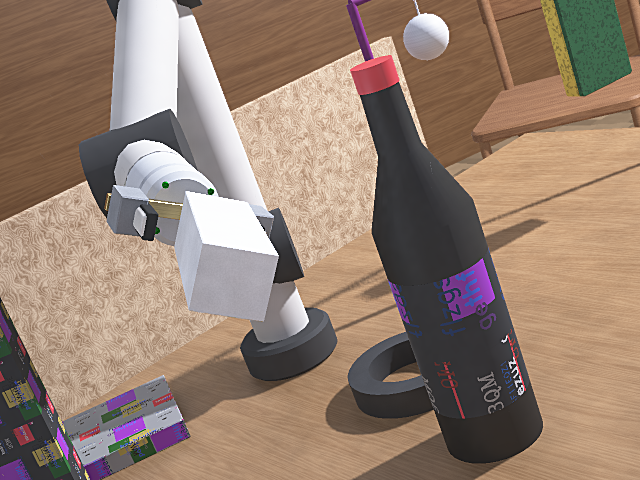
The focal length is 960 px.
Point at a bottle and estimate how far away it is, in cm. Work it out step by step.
Pixel: (445, 284)
Endpoints: (370, 60), (503, 459)
Apparent size = sqrt((503 - 370)^2 + (459 - 60)^2) = 421 px
Real size: about 30.4 cm
Depth = focal length * real size / apparent size = 960 * 30.4 / 421 = 69.3 cm
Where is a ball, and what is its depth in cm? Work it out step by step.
Pixel: (426, 37)
Endpoints: (403, 37), (448, 37)
Apparent size = 448 - 403 = 45 px
Real size: about 4.5 cm
Depth = focal length * real size / apparent size = 960 * 4.5 / 45 = 96.0 cm
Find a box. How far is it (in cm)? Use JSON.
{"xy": [127, 429], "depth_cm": 92.9}
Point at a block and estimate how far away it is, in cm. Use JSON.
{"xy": [224, 258], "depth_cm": 54.2}
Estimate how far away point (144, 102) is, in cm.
81.6
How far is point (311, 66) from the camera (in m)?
3.631
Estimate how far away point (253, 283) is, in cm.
55.0
